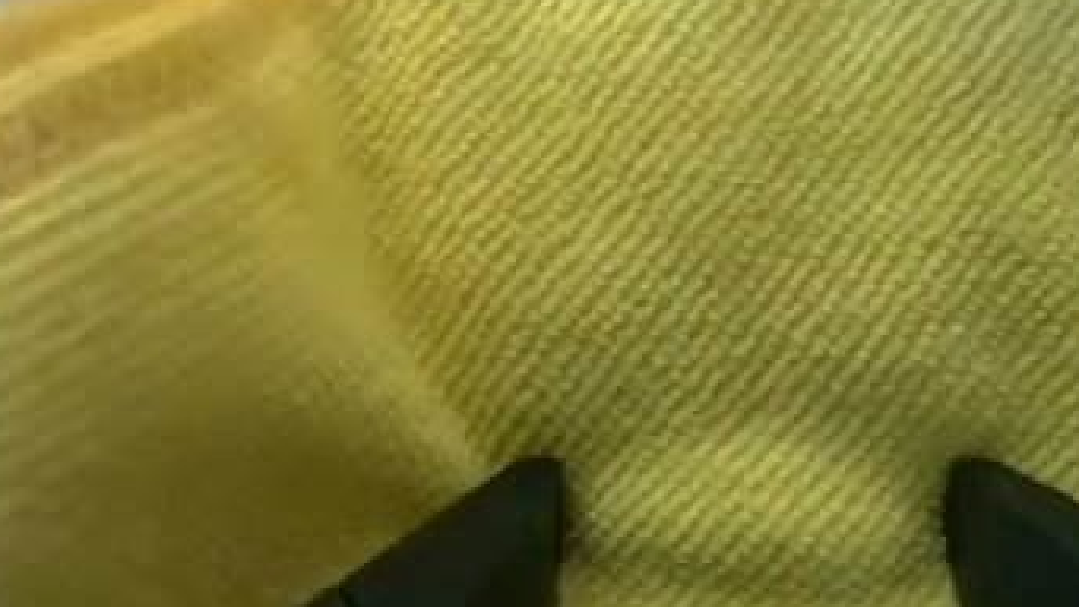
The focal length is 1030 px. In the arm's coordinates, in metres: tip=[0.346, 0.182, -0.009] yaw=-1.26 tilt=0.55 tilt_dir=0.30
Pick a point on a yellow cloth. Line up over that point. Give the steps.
Yellow cloth: at (764, 128)
Going straight down, the gripper lands at: (770, 510)
Gap right in the image ≈ 0.000 m
Gap up in the image ≈ 0.040 m
Image right, in the arm's axes = (cos(yaw), sin(yaw)) = (cos(-1.26), sin(-1.26)) = (0.306, -0.952)
Image up, in the arm's axes = (-sin(yaw), cos(yaw)) = (0.952, 0.306)
Move = gap right * image right + gap up * image up = 0.000 * (0.306, -0.952) + 0.040 * (0.952, 0.306) = (0.038, 0.012) m
Target = tip + move = (0.346, 0.182) + (0.038, 0.012) = (0.384, 0.194) m
Distance to move = sqrt(0.038^2 + 0.012^2) = 0.040 m
Already lined up (within 0.02 m)? 0.040 >= 0.02, so no
